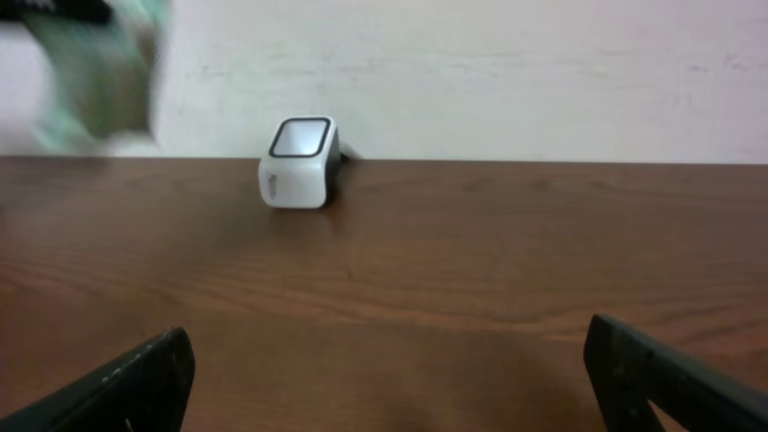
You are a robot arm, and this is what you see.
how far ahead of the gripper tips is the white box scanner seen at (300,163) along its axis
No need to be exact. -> about 38 cm
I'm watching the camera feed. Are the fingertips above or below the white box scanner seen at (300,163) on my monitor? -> below
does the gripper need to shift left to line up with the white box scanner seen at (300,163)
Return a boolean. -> true
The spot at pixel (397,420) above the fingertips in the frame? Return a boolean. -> false
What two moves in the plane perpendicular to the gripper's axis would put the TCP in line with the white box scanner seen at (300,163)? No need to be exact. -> left 10 cm, down 7 cm
